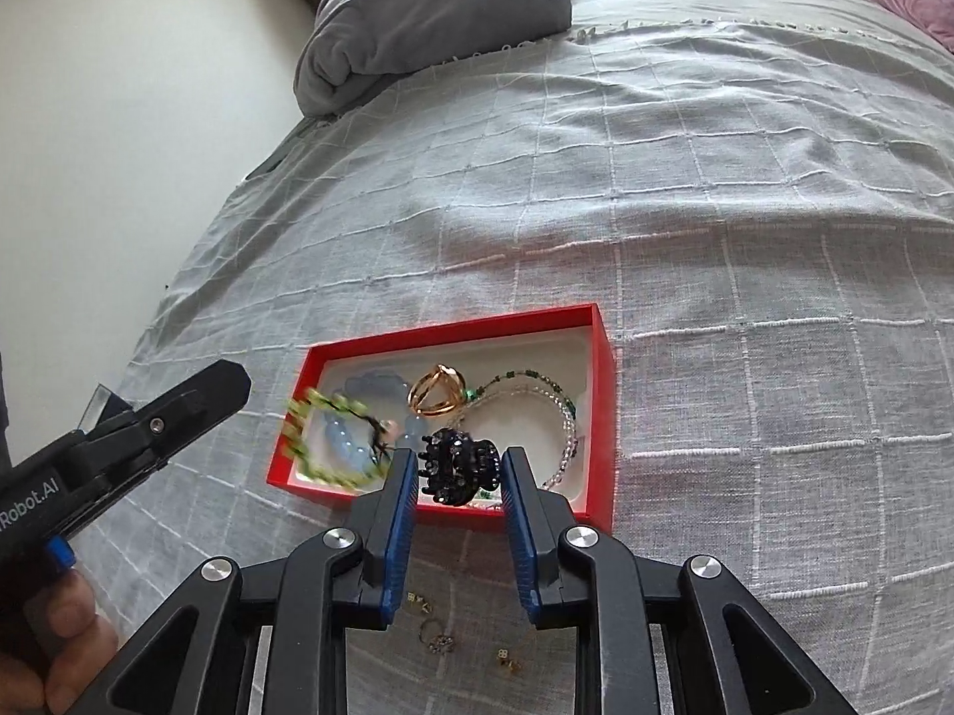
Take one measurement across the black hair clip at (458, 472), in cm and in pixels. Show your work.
Actual size ≈ 2.3 cm
Edge pixels: (458, 431), (458, 505)
Size in pixels = 505 - 431 = 74 px
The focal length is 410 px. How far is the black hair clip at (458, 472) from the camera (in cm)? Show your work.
Depth = focal length × actual size / size in pixels = 410 × 2.3 / 74 = 12.7 cm
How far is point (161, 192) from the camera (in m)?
1.092
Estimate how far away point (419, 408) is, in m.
0.199
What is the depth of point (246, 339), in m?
0.412
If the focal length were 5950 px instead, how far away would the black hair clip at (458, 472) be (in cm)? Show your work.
Depth = focal length × actual size / size in pixels = 5950 × 2.3 / 74 = 184.9 cm
